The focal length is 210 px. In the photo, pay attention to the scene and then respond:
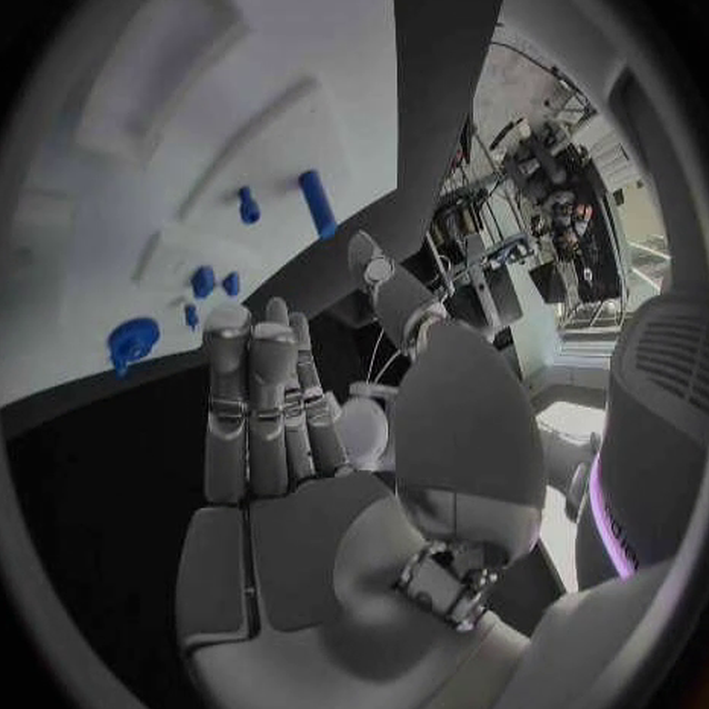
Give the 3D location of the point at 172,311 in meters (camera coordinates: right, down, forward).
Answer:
(-0.210, -0.040, 0.178)

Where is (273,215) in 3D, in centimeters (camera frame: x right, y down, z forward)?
(-7.2, -10.0, 15.8)

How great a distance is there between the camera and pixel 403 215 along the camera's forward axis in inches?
12.10

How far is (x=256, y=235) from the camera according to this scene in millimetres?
169

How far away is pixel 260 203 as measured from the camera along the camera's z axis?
0.14 m

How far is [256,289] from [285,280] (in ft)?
0.17

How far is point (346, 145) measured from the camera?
5.03 inches

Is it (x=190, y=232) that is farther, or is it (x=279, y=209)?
(x=279, y=209)

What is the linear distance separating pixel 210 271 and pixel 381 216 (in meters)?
0.24

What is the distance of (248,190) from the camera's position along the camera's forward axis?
0.11m

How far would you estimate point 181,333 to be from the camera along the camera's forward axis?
0.771 feet

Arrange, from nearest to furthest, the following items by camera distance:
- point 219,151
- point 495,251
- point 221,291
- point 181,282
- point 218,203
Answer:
1. point 219,151
2. point 218,203
3. point 181,282
4. point 221,291
5. point 495,251

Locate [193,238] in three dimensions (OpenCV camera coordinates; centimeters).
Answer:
(-12.5, -7.3, 12.0)

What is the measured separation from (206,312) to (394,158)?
11.02 inches

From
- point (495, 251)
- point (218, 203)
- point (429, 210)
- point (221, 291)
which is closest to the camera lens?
point (218, 203)

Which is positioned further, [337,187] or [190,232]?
[337,187]

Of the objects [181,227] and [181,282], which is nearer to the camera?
[181,227]

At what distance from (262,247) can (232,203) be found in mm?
77

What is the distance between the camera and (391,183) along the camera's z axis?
0.21m

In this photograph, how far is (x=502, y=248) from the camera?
1.03 metres

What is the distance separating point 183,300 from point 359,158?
0.22 metres

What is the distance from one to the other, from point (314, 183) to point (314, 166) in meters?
0.02

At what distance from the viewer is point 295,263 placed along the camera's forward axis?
287mm
